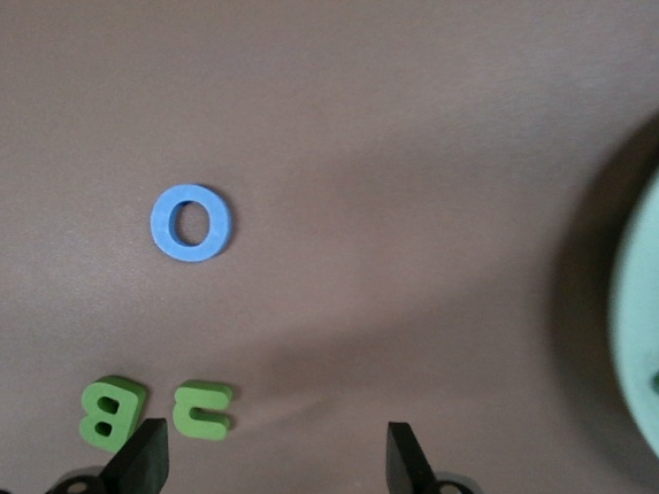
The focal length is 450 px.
Quick one: lateral offset from the jaws to the green letter at 113,399? Reply in plain English.
3.1 inches left, roughly.
How far is the green letter at 113,399 beyond where the jaws currently end, along the gripper axis? Reply in plain English.
Looks like 1.6 inches.
